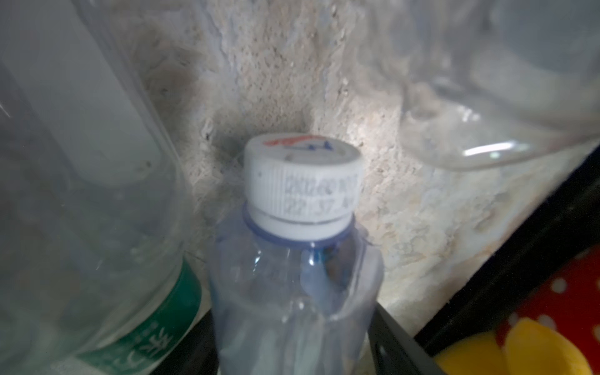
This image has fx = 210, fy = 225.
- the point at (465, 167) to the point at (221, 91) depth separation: 20 mm
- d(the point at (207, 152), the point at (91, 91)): 40 mm
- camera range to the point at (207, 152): 83 mm
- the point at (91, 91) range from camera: 71 mm
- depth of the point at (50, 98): 71 mm
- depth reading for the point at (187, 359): 64 mm
